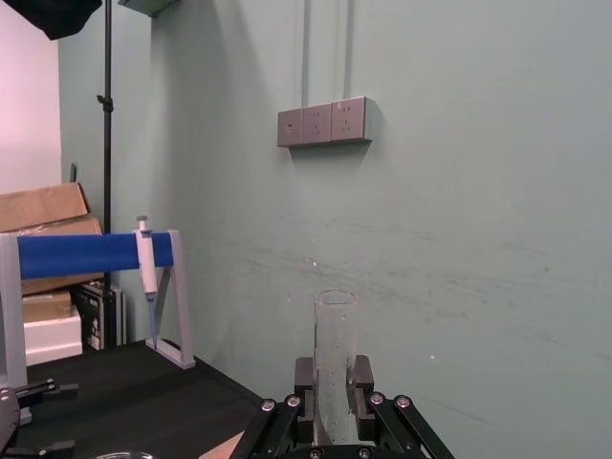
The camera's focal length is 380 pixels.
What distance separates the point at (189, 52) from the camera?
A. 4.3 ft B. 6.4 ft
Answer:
A. 4.3 ft
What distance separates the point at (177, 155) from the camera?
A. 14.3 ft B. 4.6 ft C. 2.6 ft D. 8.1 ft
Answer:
B. 4.6 ft
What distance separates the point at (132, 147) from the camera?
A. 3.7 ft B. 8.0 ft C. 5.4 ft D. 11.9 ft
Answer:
C. 5.4 ft
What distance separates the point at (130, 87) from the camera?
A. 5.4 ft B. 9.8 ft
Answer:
A. 5.4 ft
